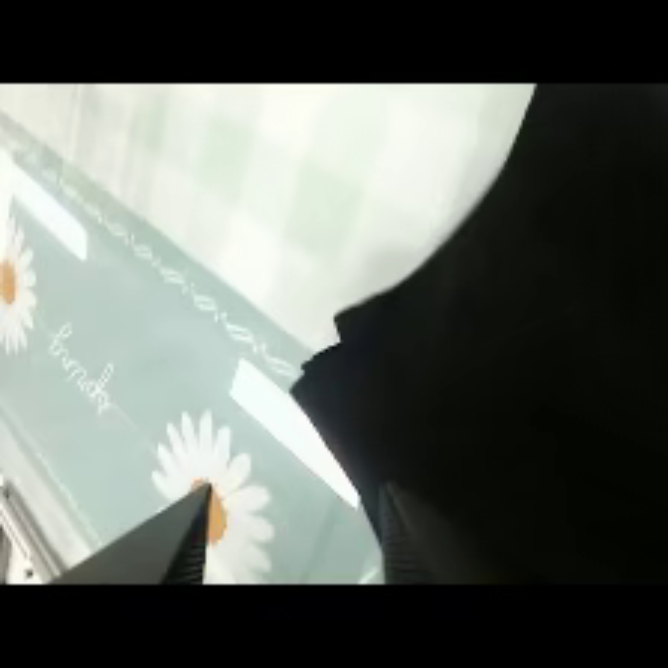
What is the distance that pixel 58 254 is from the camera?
526 mm

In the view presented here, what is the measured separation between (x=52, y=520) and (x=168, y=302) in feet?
1.014

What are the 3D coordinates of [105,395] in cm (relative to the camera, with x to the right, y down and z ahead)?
(-13.5, 1.8, 50.0)

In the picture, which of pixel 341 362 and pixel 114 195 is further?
pixel 114 195

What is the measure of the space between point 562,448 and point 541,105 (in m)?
0.112

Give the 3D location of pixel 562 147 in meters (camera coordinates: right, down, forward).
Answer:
(0.086, -0.071, 0.217)

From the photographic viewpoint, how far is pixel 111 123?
429 mm

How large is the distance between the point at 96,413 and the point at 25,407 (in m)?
0.152

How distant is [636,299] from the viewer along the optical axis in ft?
0.672

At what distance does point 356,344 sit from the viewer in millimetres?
298

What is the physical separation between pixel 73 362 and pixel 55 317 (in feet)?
0.138

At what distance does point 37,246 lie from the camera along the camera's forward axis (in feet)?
1.823

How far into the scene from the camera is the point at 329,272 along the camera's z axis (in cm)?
30.3

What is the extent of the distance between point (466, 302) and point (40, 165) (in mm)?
401

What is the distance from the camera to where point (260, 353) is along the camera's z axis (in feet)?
1.150

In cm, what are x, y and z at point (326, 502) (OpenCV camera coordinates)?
(1.8, 6.4, 33.4)

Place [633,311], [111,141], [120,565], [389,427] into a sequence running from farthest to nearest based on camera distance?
1. [111,141]
2. [389,427]
3. [633,311]
4. [120,565]

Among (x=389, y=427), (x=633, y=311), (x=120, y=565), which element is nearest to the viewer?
(x=120, y=565)

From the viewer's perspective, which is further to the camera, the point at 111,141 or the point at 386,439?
the point at 111,141

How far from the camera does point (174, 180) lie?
385 mm

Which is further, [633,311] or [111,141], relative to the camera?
[111,141]

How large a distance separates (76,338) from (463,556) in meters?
0.434

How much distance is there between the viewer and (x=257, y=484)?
1.229 feet
